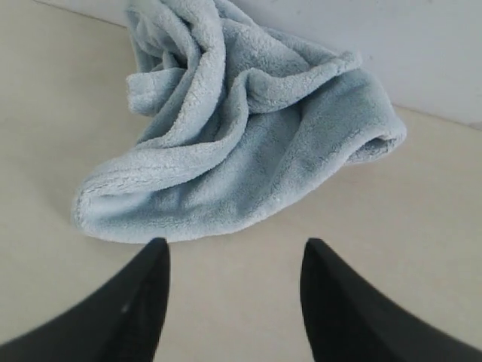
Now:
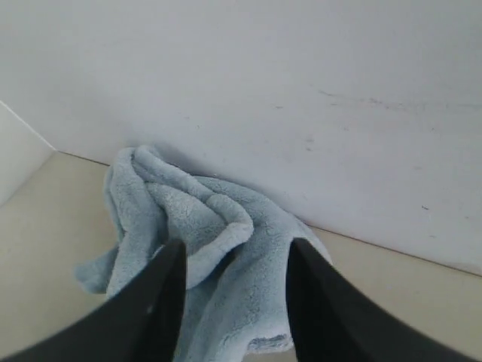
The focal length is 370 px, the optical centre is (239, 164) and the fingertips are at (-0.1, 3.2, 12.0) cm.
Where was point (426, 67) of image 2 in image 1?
out of view
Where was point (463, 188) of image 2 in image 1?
out of view
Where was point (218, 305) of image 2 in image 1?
[321, 119]
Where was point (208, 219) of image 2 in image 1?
[293, 55]
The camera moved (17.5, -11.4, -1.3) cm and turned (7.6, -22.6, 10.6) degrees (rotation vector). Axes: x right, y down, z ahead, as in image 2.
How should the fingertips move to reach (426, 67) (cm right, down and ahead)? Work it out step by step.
Same point in image 1: out of view, so can't triangulate
Depth by eye ≈ 15.8 cm
Right of the camera = (x - centre x) * depth / focal length = (426 - 239) * 15.8 / 370 = 8.0 cm
Down from the camera = (y - centre y) * depth / focal length = (67 - 164) * 15.8 / 370 = -4.1 cm
Offset = (right, down, depth) - fingertips = (8.0, -4.1, 15.8) - (-0.1, 3.2, 12.0) = (8.1, -7.3, 3.8) cm
Would closing now pinch that exact spot? no
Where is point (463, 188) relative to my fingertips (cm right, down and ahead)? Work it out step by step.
Same point in image 1: out of view, so can't triangulate
Depth by eye ≈ 19.7 cm
Right of the camera = (x - centre x) * depth / focal length = (463 - 239) * 19.7 / 370 = 11.9 cm
Down from the camera = (y - centre y) * depth / focal length = (188 - 164) * 19.7 / 370 = 1.3 cm
Offset = (right, down, depth) - fingertips = (11.9, 1.3, 19.7) - (-0.1, 3.2, 12.0) = (12.0, -1.9, 7.7) cm
Would closing now pinch that exact spot? no
